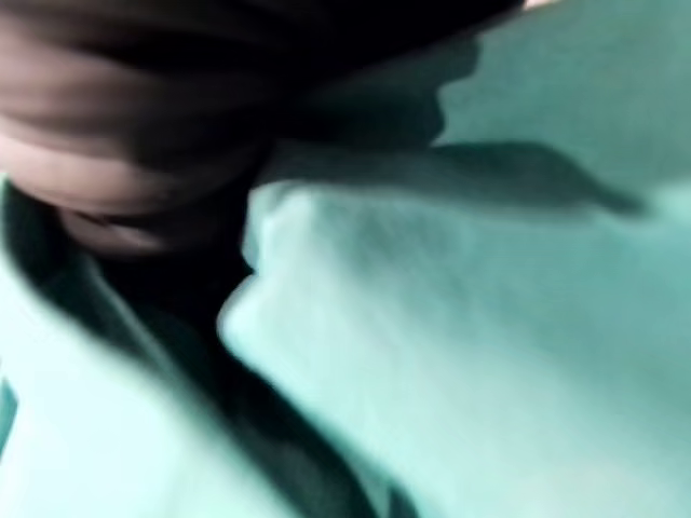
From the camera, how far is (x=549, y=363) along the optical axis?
55 mm

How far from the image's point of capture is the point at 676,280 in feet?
0.181

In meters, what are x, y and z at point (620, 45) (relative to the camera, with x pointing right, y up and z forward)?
(0.049, 0.038, 0.056)

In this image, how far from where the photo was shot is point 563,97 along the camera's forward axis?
0.062m

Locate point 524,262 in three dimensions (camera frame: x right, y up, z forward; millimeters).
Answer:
(35, 2, 60)

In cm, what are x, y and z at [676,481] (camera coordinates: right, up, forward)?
(5.2, -3.1, 4.9)

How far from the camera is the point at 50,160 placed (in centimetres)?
6.4

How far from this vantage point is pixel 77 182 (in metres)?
0.065

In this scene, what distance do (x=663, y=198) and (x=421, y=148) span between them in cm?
4.3

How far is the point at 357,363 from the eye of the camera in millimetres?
63

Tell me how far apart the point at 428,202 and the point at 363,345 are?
29 millimetres

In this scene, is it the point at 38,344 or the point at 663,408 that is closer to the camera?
the point at 663,408

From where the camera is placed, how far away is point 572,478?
6.1 centimetres

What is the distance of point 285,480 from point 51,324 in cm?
5.9

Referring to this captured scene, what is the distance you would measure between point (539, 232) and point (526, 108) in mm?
23

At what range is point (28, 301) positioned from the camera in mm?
74

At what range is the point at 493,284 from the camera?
0.196ft

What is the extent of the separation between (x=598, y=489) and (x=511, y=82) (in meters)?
0.074

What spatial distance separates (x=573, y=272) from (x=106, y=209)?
8.9 centimetres
